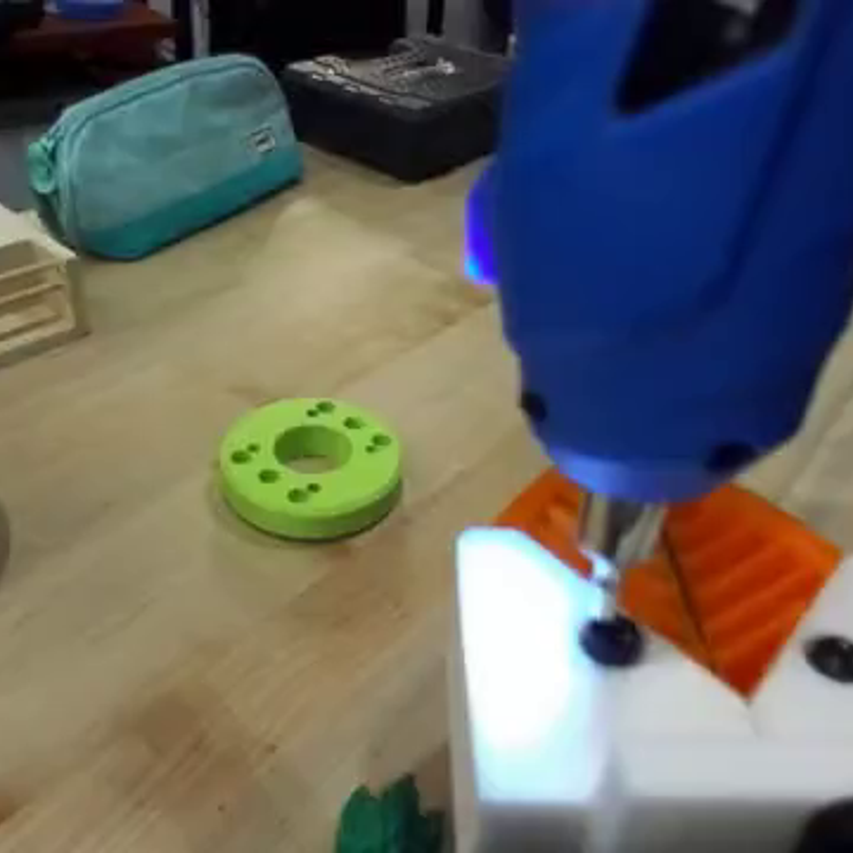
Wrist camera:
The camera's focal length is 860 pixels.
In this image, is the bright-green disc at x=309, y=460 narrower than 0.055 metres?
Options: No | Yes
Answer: No
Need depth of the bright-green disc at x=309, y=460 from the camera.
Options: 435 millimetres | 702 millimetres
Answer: 435 millimetres
